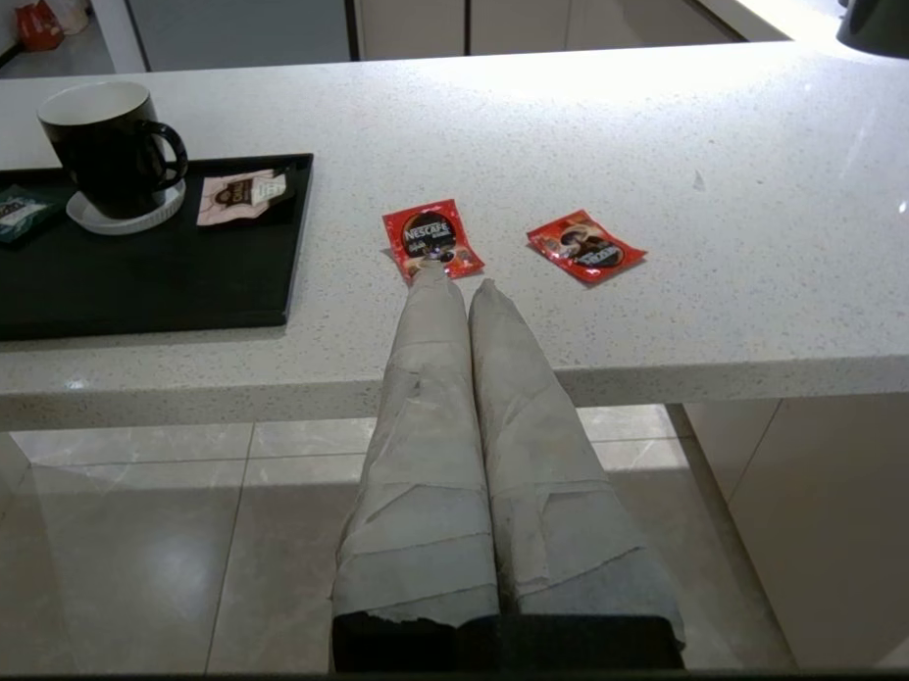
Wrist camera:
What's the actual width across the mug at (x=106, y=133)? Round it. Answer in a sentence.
Measured across, the mug at (x=106, y=133) comes to 9 centimetres.
